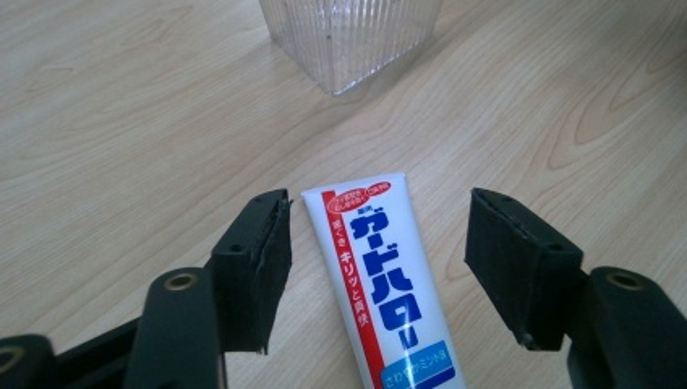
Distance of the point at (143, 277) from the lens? 0.190 metres
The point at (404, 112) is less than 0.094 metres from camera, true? no
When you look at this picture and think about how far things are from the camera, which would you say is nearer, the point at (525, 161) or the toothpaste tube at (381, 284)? the toothpaste tube at (381, 284)
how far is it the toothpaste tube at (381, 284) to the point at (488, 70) 0.177 metres
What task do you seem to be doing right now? I seem to be reaching with an open gripper to pick up the tube on the table.
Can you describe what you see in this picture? A white tube with blue and red Japanese lettering lies on a light wood-grain table between two black gripper fingers, with a clear ribbed container behind it.
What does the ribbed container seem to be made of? Clear plastic or glass
